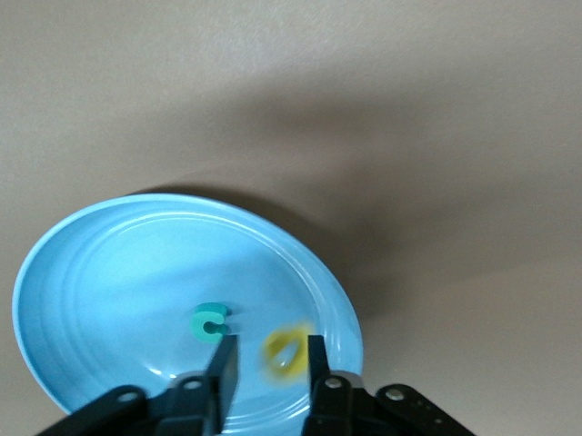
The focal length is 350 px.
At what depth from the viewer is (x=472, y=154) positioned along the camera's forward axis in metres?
0.176

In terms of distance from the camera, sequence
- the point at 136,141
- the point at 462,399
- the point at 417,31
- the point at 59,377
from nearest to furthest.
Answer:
the point at 417,31
the point at 136,141
the point at 59,377
the point at 462,399

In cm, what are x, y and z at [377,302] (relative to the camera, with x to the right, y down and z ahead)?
(5.0, 4.9, 21.1)

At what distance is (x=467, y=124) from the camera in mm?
170

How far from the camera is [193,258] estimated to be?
195 millimetres

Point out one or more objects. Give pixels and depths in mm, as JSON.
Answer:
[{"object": "round medium-blue plate", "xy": [109, 272], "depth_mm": 200}, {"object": "blurred yellow foam letter", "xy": [288, 353], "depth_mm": 219}]

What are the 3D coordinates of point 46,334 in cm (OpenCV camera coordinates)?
(-14.7, 6.7, 20.7)

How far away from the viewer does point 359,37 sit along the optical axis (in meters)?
0.157

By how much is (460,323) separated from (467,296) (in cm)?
2.0

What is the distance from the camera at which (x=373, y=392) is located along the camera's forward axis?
0.239m

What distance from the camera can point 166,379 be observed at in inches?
9.14

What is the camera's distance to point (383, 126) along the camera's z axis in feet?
0.564

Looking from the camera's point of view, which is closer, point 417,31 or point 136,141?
point 417,31

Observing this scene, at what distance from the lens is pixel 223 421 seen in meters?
0.129

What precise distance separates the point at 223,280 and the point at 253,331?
3.9cm

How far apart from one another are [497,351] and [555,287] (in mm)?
53

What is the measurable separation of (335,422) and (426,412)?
0.094 ft

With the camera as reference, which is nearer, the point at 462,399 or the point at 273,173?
the point at 273,173
